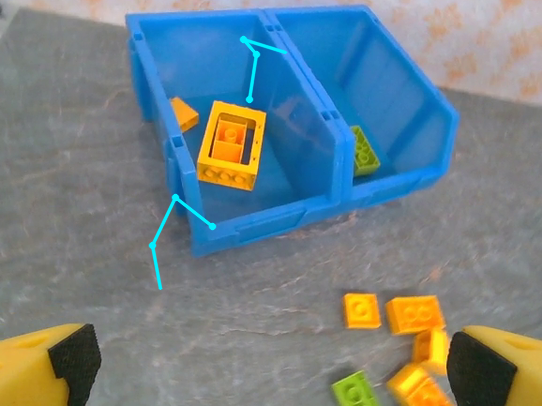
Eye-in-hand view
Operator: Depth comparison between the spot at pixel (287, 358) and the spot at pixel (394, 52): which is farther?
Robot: The spot at pixel (394, 52)
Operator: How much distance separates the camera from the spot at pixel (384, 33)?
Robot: Approx. 45.8 cm
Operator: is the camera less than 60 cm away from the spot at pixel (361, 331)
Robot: Yes
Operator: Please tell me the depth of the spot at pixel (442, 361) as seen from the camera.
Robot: Approx. 33.3 cm
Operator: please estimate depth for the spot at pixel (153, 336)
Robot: Approx. 32.0 cm
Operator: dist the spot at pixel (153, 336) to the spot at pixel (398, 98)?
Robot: Approx. 38.6 cm
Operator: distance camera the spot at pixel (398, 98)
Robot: Approx. 46.0 cm
